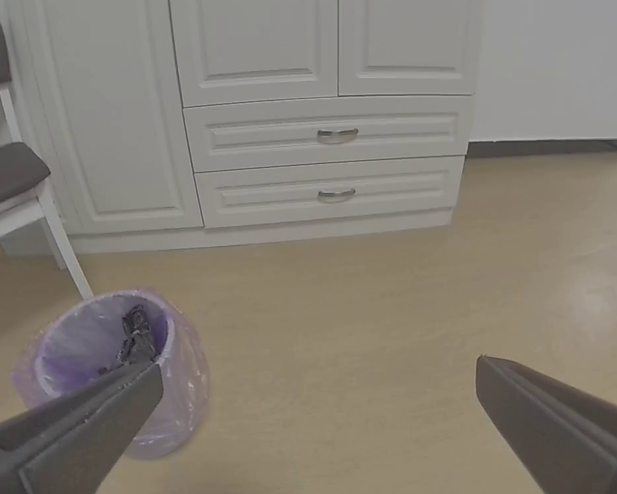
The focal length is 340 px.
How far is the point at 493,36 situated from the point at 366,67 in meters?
0.916

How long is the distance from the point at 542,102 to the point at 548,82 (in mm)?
102

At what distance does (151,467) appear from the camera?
1.765ft

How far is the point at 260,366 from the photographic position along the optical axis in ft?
2.377

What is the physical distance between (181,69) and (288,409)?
0.790 metres

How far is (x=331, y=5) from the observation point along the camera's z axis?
67.6 cm

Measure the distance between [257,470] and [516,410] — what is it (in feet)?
1.972

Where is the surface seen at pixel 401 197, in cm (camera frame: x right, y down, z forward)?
(28.6, -14.7, 101.4)

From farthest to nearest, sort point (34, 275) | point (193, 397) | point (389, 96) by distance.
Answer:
1. point (34, 275)
2. point (389, 96)
3. point (193, 397)

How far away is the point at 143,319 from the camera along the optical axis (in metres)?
0.563

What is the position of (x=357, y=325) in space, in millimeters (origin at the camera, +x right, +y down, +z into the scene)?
(115, 186, 804)

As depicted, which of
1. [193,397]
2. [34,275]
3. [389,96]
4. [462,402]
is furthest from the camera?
[34,275]

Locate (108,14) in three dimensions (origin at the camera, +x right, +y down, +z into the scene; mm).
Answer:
(-484, -532, 623)

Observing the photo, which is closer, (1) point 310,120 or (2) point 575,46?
(1) point 310,120

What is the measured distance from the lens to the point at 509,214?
1159 millimetres

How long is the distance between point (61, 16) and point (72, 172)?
430 mm

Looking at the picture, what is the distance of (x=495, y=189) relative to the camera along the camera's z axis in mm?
1319

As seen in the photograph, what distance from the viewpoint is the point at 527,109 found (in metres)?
1.429

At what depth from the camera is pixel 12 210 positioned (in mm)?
515

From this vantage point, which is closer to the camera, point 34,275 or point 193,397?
point 193,397

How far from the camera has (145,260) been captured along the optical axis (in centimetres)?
102.1

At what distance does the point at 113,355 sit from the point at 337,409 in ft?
1.397
